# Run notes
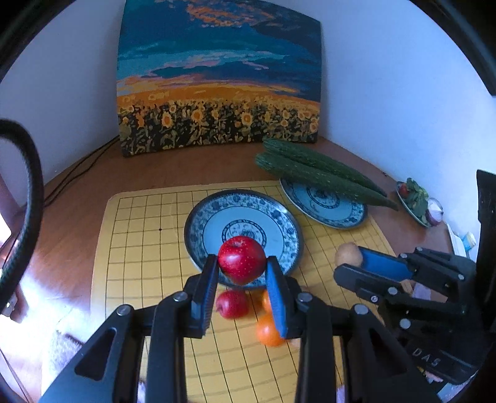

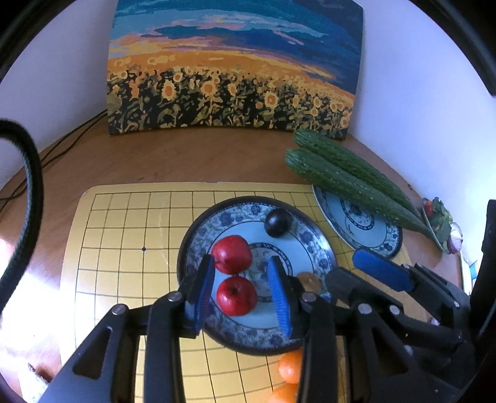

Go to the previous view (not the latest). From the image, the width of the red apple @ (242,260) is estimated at 29 millimetres.
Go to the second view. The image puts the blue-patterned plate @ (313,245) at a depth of 183 millimetres.
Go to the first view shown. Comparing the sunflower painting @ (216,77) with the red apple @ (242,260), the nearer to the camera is the red apple.
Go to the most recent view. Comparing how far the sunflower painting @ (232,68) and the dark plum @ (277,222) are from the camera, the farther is the sunflower painting.
